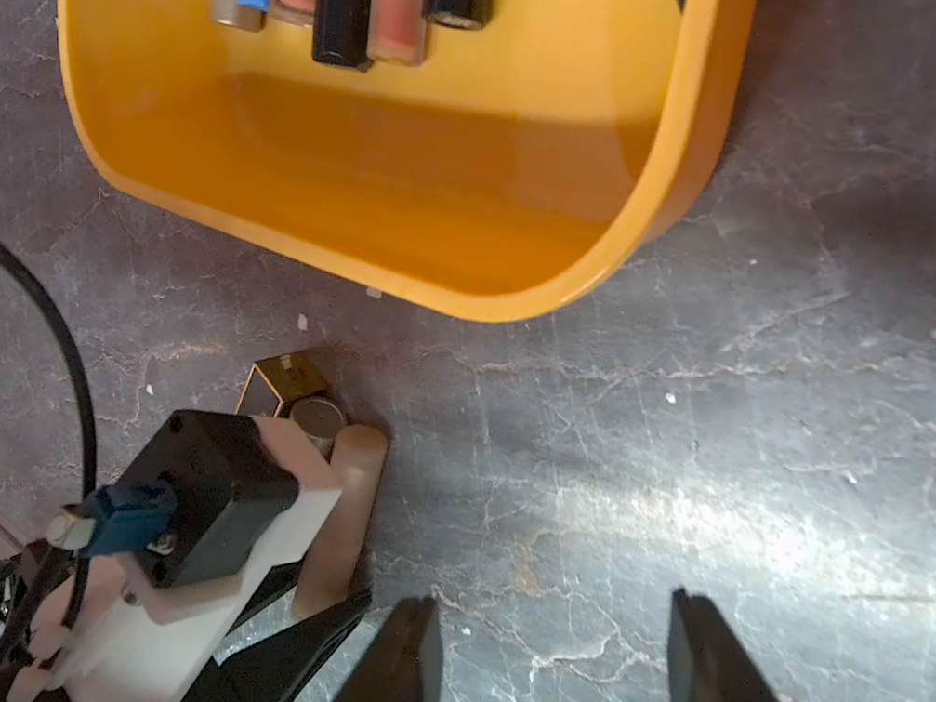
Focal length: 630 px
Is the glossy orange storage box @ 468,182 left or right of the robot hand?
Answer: left
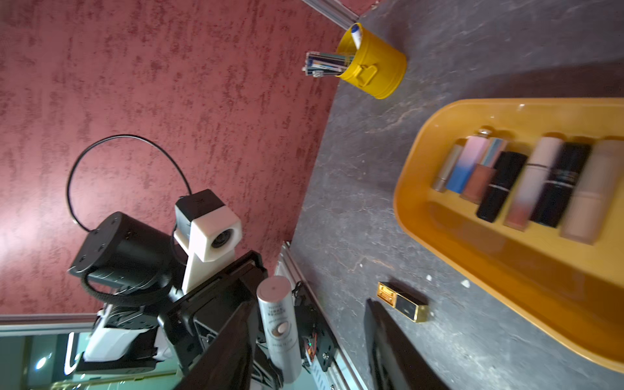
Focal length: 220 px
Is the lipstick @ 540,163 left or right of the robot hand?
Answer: right
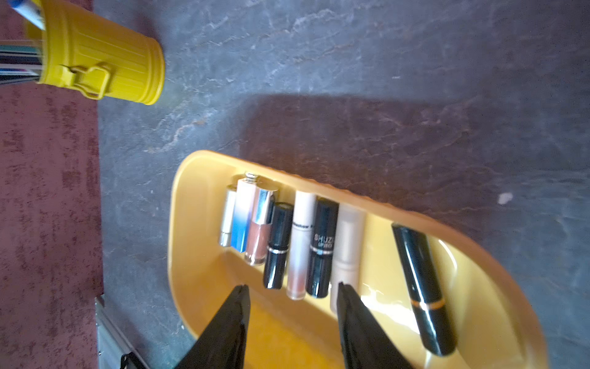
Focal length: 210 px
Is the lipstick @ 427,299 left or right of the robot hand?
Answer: right
